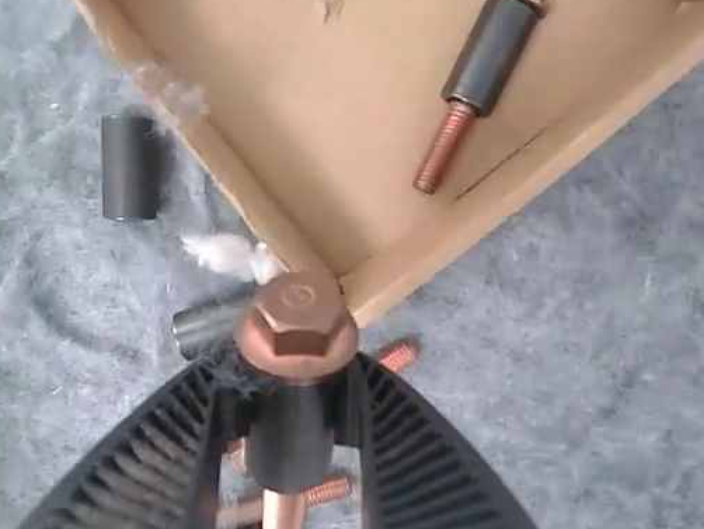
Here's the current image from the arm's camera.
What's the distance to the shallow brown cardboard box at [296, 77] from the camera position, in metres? 0.219
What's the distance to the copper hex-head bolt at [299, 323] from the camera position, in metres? 0.102
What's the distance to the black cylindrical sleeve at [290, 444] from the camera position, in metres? 0.110
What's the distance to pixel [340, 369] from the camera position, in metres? 0.107
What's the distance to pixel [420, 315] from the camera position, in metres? 0.226
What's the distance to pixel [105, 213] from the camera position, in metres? 0.214
